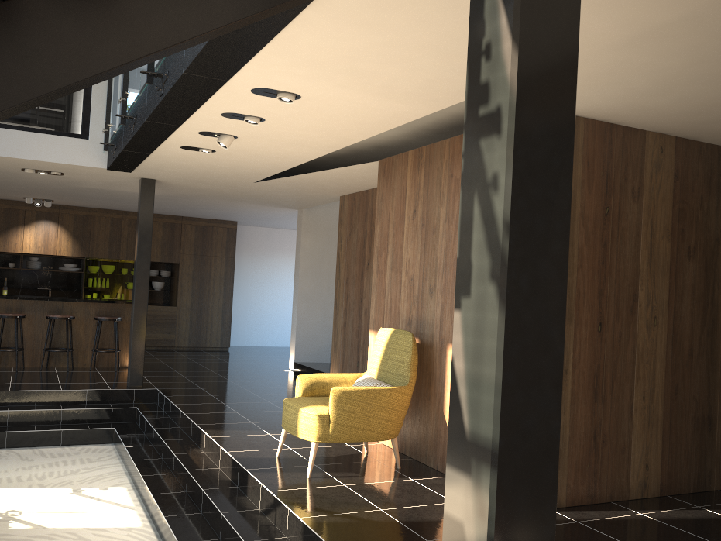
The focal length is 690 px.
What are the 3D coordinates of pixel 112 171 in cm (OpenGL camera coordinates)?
(-305, 122, -844)

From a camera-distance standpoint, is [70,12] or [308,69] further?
[308,69]

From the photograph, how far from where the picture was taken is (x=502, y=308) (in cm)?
140

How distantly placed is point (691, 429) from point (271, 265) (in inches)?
448

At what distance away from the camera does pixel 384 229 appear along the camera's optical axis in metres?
6.57

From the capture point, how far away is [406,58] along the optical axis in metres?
3.78

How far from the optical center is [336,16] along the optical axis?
3245mm

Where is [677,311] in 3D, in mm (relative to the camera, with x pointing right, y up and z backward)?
(2384, -312, -5194)

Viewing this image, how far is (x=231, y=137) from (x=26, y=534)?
354 centimetres

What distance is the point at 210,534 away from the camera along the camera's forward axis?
15.8 feet

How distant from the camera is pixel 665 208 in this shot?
202 inches

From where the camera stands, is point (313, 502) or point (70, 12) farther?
point (313, 502)

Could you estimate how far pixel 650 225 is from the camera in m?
5.07

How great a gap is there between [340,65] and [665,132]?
104 inches

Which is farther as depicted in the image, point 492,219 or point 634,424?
point 634,424

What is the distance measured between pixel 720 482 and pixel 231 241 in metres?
10.7

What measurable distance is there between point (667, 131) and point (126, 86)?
14.9 feet

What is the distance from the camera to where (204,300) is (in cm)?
1407

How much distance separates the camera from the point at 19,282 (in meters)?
13.3

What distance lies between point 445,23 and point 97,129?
6.08m

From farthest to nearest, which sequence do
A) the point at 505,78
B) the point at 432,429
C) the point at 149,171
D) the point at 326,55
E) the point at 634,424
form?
1. the point at 149,171
2. the point at 432,429
3. the point at 634,424
4. the point at 326,55
5. the point at 505,78

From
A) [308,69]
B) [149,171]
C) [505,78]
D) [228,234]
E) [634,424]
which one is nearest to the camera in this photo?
[505,78]

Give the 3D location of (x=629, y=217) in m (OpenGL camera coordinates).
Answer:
(1.94, 0.38, -4.98)
